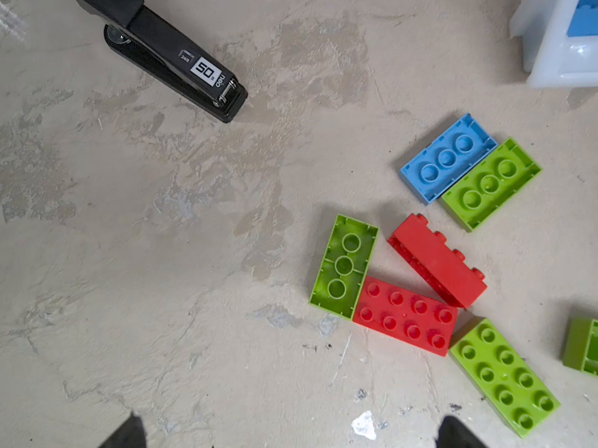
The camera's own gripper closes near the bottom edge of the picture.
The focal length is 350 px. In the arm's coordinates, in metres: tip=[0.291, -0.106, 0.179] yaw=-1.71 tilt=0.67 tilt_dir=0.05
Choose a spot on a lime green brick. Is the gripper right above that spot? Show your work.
Lime green brick: pixel (490, 184)
Going straight down, the gripper lands at: (318, 353)
Error right in the picture ≈ 0.127 m
Error up in the picture ≈ 0.112 m
Picture right, in the arm's axes = (cos(yaw), sin(yaw)) = (cos(-1.71), sin(-1.71)) = (-0.139, -0.990)
Picture up, in the arm's axes = (-sin(yaw), cos(yaw)) = (0.990, -0.139)
Move = error right * picture right + error up * picture up = 0.127 * (-0.139, -0.990) + 0.112 * (0.990, -0.139) = (0.093, -0.141) m
Target = tip + move = (0.291, -0.106) + (0.093, -0.141) = (0.384, -0.247) m
Distance to move = sqrt(0.093^2 + (-0.141)^2) = 0.169 m
Lined up (within 0.02 m)? 0.169 >= 0.02, so no
